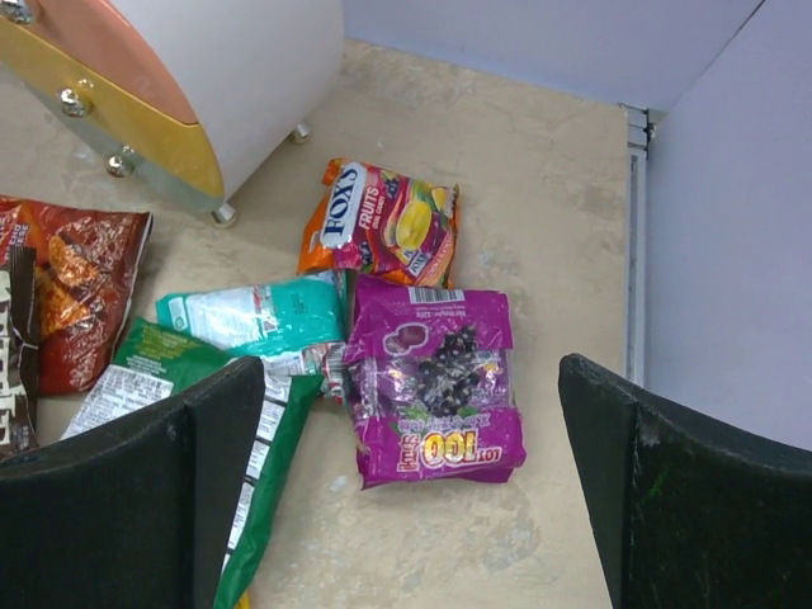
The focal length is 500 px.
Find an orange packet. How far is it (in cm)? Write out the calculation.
Position in the image: (381, 229)
Opposite edges: (312, 214), (457, 231)
Size in pixels = √((457 − 312)² + (231 − 214)²) = 146 px
Physical size ≈ 14.2 cm
Distance = focal length × physical size / size in pixels = 500 × 14.2 / 146 = 48.6 cm
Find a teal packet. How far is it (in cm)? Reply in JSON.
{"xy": [254, 315], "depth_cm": 42.6}
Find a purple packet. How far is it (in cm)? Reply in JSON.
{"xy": [434, 378], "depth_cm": 40.9}
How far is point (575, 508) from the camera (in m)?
0.439
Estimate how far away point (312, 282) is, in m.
0.447
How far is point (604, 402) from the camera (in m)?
0.114
